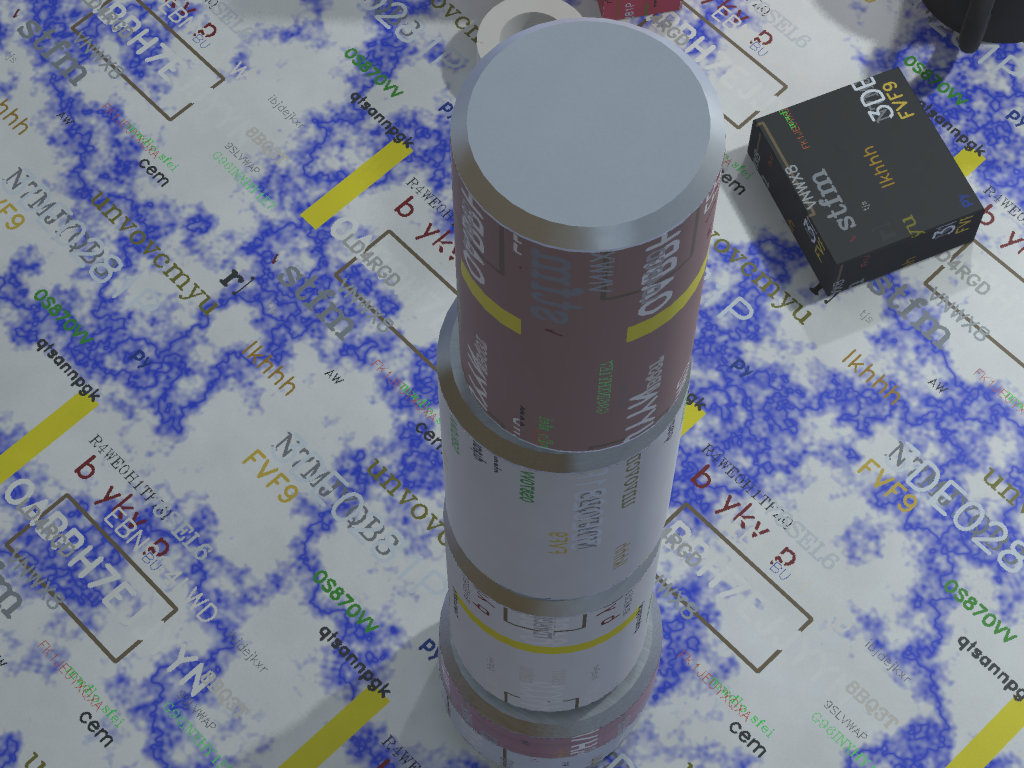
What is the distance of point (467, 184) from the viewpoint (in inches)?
20.15

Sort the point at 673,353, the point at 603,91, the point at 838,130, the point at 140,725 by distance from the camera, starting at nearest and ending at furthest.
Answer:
1. the point at 603,91
2. the point at 673,353
3. the point at 140,725
4. the point at 838,130

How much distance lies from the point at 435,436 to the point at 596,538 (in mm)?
280

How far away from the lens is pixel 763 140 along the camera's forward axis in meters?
0.968

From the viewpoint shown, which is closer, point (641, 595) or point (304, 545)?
point (641, 595)

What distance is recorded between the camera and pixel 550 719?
0.805 m

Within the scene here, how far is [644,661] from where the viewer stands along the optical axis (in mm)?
815

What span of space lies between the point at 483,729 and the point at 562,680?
0.222 feet

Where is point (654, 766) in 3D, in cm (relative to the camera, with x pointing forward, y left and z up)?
(86.9, -5.7, -15.3)

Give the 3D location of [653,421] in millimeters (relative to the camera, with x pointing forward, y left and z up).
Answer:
(607, -40, -10)

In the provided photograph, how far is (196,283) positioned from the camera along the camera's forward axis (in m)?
0.966

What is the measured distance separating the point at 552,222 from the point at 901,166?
1.602ft

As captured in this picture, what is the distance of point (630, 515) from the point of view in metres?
0.657

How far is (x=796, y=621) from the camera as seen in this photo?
89.6 centimetres

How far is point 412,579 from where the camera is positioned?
0.904 m

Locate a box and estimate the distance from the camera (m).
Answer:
(864,181), 0.956 m

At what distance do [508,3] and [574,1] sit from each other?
4.0 cm

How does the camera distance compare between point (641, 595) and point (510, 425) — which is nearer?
point (510, 425)
